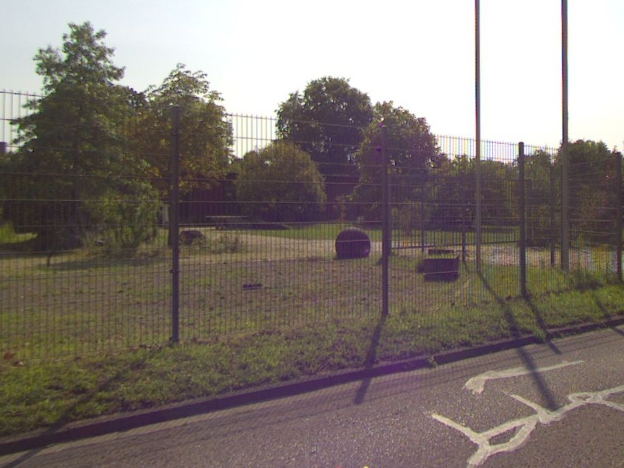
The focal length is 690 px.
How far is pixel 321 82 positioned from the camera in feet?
251

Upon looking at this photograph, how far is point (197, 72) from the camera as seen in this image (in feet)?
75.6

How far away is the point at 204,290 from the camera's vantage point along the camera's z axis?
1104cm

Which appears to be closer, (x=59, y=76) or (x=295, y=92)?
(x=59, y=76)

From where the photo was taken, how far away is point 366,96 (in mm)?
76969

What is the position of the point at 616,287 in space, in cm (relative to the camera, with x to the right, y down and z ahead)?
(443, 75, 967)

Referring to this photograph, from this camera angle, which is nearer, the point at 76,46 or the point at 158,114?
the point at 158,114

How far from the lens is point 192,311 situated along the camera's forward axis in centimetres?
876

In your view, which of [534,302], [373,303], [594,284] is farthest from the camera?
[594,284]

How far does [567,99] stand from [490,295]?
3698 mm

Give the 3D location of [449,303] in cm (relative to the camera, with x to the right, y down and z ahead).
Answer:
(168, 81, 825)

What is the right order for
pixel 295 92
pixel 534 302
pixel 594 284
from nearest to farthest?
1. pixel 534 302
2. pixel 594 284
3. pixel 295 92

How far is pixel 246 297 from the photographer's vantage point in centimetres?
1000

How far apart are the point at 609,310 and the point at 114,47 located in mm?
27813

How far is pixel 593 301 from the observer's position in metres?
8.49

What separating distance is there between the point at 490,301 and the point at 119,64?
1030 inches

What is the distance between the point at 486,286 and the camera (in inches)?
408

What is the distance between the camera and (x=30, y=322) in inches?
323

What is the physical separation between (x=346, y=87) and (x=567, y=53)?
67663 millimetres

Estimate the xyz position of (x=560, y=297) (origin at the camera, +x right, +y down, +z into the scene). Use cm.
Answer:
(321, 79, 867)

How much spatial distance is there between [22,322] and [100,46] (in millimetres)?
25275

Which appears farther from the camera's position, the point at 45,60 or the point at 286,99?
the point at 286,99

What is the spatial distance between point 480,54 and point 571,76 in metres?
2.75
